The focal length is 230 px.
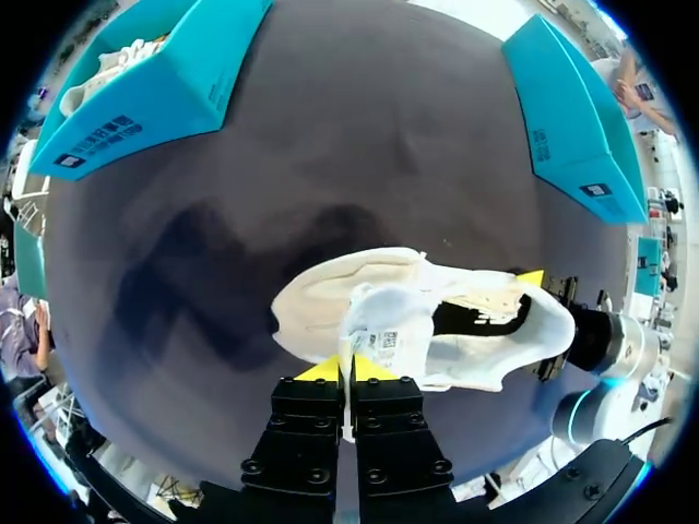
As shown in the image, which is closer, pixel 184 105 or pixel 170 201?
pixel 184 105

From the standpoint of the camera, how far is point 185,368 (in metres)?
0.22

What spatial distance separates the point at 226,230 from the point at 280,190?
6.7cm

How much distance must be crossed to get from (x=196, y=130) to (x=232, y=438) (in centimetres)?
40.0

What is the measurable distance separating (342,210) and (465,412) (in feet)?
1.08

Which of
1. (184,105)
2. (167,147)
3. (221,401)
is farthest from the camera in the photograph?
(221,401)

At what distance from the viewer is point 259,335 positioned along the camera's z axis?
0.22 m

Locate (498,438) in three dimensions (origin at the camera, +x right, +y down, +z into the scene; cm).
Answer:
(30.0, 34.1, 28.9)

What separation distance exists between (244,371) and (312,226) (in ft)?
0.58

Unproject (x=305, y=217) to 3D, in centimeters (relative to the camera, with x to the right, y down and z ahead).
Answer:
(-4.1, -4.7, 21.3)

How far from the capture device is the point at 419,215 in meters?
0.22

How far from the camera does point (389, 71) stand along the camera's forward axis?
20.2 cm

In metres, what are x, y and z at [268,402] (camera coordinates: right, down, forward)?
(-0.096, 0.162, 0.231)

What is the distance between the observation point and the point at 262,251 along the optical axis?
0.21m

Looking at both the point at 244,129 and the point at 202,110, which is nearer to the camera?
the point at 202,110

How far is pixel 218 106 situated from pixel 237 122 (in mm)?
31

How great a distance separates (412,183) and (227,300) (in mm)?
225

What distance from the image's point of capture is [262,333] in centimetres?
22.1

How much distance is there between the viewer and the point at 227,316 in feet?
0.71

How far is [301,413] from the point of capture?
0.07 meters

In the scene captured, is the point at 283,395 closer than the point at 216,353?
Yes

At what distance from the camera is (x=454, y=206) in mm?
227

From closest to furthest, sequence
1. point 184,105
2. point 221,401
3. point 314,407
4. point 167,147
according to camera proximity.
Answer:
point 314,407 < point 184,105 < point 167,147 < point 221,401
